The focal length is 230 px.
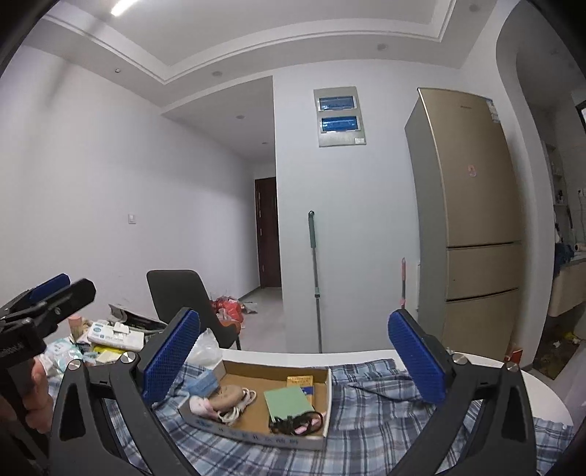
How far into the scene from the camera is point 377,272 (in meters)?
1.390

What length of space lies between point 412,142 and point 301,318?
1.397m

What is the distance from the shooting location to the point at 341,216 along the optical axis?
143.8cm

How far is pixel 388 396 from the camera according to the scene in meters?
0.319

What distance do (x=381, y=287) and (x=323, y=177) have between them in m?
0.825

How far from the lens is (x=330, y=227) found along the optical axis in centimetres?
145.9

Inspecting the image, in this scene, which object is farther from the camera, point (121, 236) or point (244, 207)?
point (244, 207)

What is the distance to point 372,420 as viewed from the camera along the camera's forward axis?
27.3 cm

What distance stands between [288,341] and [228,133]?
2637 mm

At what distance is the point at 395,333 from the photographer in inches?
3.86

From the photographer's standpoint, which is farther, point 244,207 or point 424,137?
point 244,207

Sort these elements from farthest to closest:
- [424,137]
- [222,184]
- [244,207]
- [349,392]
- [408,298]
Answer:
[244,207]
[222,184]
[408,298]
[424,137]
[349,392]

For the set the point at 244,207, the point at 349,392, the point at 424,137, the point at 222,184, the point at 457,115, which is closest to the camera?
the point at 349,392

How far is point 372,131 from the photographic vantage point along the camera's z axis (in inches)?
53.16

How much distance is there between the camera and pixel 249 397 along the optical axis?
1.152ft

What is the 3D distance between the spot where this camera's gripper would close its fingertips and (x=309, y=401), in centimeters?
30.7

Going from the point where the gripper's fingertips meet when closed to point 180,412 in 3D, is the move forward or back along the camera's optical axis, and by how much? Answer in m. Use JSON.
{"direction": "forward", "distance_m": 0.132}

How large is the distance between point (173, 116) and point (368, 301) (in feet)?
8.557

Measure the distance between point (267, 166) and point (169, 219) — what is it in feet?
8.735

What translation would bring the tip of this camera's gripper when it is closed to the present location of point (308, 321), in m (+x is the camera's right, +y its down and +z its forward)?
(0.113, 0.502, 1.378)

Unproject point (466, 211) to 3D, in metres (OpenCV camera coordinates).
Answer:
(0.809, -0.155, 0.802)

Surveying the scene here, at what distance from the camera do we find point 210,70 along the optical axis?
1.400 metres

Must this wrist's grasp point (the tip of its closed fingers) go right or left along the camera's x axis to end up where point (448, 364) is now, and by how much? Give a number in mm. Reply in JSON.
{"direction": "right", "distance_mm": 58}

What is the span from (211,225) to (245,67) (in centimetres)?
203.7

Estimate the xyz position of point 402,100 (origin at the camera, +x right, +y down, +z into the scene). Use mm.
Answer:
(825, -1070, 1276)

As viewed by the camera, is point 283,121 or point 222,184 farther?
point 222,184

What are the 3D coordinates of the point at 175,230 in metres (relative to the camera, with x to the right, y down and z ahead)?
(-1.246, -0.147, 2.196)
